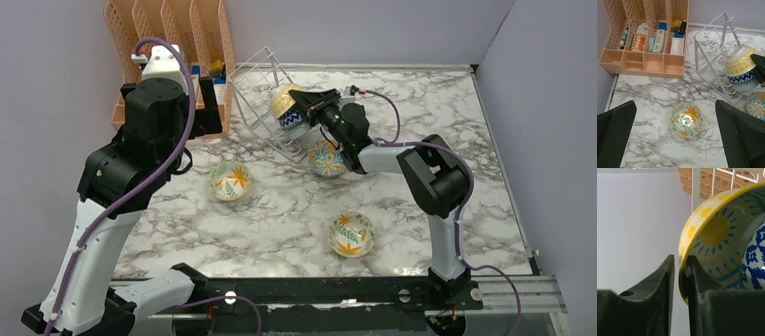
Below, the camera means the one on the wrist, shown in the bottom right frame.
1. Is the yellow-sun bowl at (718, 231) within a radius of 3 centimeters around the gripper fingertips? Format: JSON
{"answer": false}
